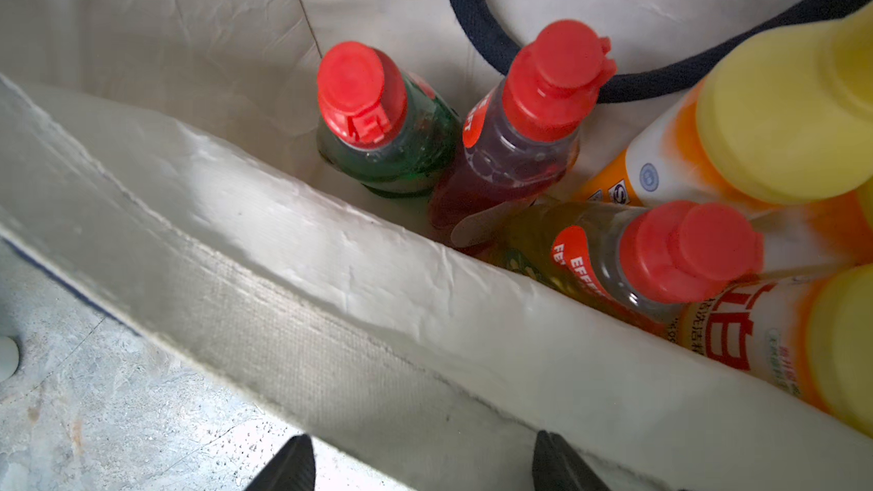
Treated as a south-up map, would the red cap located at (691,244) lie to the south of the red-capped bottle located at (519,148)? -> no
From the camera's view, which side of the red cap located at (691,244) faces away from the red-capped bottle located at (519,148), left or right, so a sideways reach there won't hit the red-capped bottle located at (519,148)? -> right
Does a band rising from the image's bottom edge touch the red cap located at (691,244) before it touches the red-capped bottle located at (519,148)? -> yes
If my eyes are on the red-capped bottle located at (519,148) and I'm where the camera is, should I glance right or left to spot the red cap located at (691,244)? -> right
